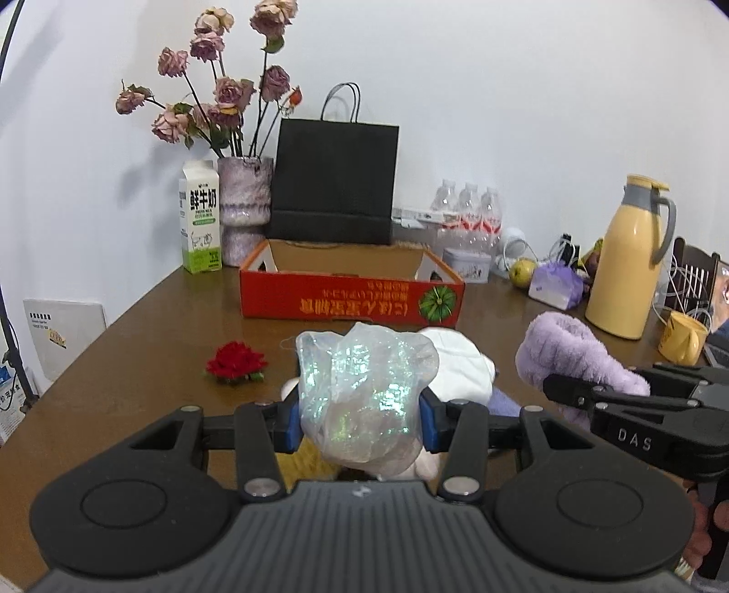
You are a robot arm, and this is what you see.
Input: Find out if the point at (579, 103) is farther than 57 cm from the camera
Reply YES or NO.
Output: YES
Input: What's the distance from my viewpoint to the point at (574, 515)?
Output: 4.4 cm
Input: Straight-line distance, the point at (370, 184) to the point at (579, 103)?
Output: 72.8 cm
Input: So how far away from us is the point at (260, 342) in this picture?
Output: 41.4 cm
